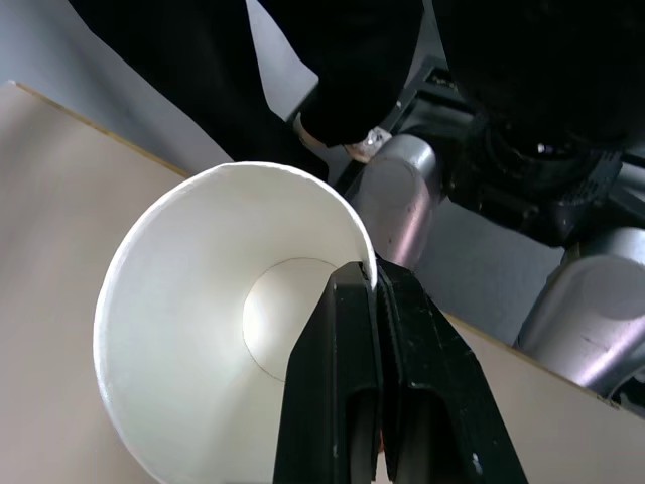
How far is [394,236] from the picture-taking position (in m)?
0.40

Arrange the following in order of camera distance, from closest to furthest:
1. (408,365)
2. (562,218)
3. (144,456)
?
(408,365) → (144,456) → (562,218)

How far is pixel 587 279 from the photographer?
0.30m

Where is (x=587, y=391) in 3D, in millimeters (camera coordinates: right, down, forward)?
(148, 83, 221)

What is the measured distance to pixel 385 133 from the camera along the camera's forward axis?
0.92 metres

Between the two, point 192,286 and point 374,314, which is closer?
point 374,314

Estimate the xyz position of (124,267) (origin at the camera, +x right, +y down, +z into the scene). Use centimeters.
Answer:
(-4.9, 0.6, 9.8)

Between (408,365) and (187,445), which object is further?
(187,445)

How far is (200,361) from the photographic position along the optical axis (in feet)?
0.41

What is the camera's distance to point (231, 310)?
0.15 metres

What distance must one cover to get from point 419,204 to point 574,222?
12.3 cm

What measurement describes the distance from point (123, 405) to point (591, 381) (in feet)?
1.24

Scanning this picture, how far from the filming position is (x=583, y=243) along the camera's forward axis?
305 mm

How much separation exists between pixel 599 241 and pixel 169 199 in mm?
314

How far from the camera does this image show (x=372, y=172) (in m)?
0.37

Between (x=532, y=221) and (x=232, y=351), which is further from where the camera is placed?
(x=532, y=221)

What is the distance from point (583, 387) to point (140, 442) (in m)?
0.23

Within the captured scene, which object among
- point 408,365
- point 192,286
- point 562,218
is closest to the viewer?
point 408,365

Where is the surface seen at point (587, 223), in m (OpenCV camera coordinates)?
(0.203, -0.016, 0.302)

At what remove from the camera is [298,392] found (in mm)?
61

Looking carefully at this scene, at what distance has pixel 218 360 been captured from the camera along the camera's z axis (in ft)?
0.44

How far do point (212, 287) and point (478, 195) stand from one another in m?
0.26

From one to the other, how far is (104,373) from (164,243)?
0.04m
